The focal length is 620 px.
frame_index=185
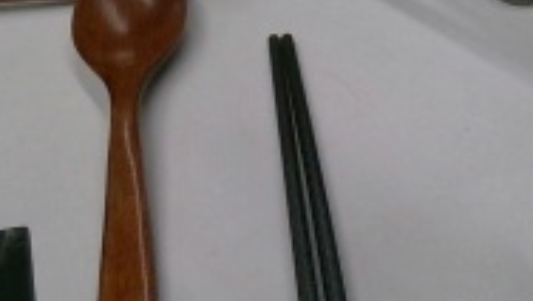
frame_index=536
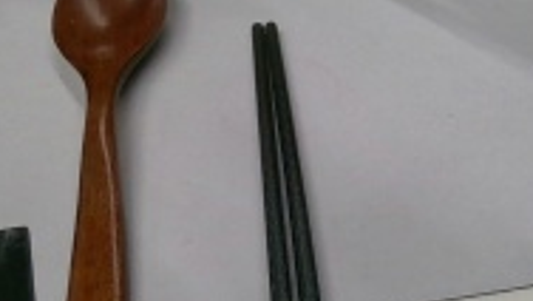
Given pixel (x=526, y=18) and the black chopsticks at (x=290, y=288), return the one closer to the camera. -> black chopsticks at (x=290, y=288)
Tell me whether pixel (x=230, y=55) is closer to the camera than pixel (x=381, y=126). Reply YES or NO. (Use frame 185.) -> NO
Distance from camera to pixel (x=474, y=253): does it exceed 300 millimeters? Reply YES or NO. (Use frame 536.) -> NO
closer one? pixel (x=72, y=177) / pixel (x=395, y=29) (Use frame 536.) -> pixel (x=72, y=177)
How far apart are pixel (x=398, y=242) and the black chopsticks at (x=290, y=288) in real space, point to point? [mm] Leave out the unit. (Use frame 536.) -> 30
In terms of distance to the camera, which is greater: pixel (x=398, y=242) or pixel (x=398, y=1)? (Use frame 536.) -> pixel (x=398, y=1)
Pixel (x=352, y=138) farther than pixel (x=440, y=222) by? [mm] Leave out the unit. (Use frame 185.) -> 25
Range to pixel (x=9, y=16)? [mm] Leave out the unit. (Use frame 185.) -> 257
